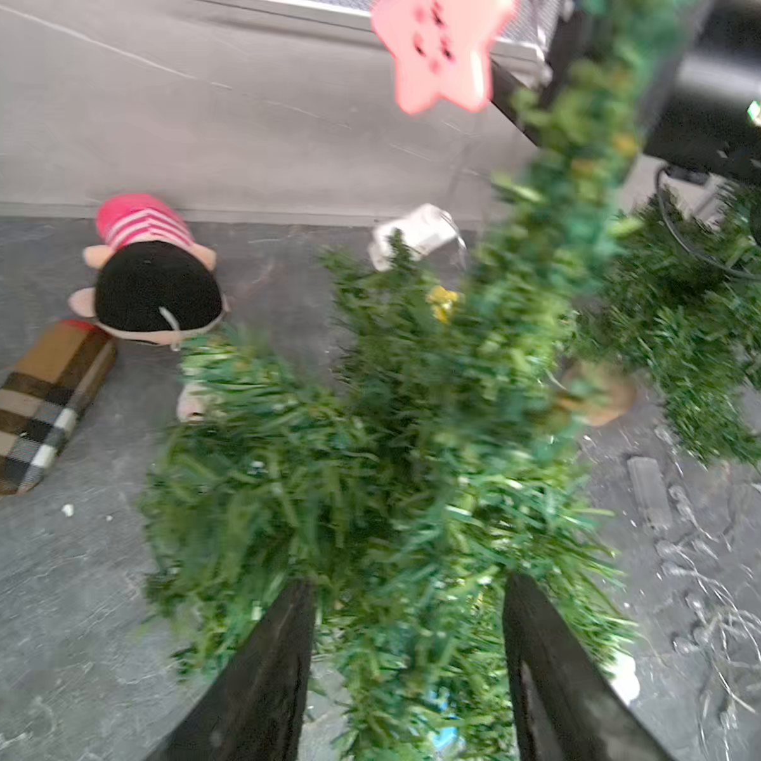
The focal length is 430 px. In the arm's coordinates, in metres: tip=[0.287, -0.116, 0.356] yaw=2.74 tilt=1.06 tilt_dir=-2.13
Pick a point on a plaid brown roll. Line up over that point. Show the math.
Plaid brown roll: pixel (18, 437)
Going straight down, the gripper lands at: (366, 620)
Error right in the picture ≈ -0.262 m
Error up in the picture ≈ 0.139 m
Picture right, in the arm's axes = (cos(yaw), sin(yaw)) = (cos(2.74), sin(2.74)) = (-0.920, 0.391)
Picture up, in the arm's axes = (-sin(yaw), cos(yaw)) = (-0.391, -0.920)
Move = error right × picture right + error up × picture up = -0.262 × (-0.920, 0.391) + 0.139 × (-0.391, -0.920) = (0.187, -0.230) m
Target = tip + move = (0.287, -0.116) + (0.187, -0.230) = (0.474, -0.346) m
Distance to move = √(0.187² + (-0.230)²) = 0.296 m
Lined up before moving (within 0.02 m)? 0.296 ≥ 0.02, so no
